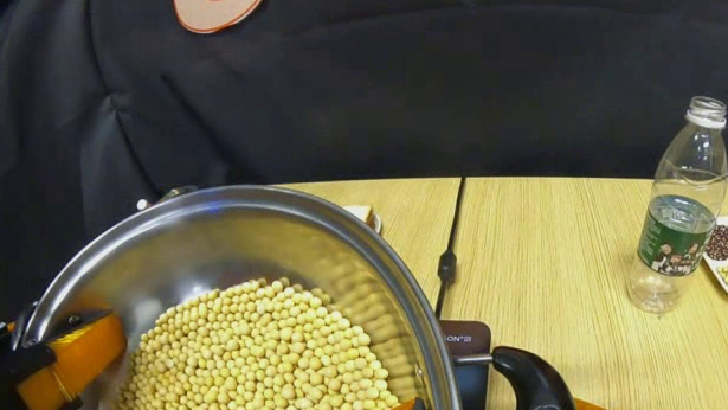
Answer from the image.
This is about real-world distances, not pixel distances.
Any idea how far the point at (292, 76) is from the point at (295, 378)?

Around 21.7 in.

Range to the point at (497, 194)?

About 19.9 in from the camera.

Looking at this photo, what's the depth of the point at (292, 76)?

It's roughly 23.9 in from the lens.

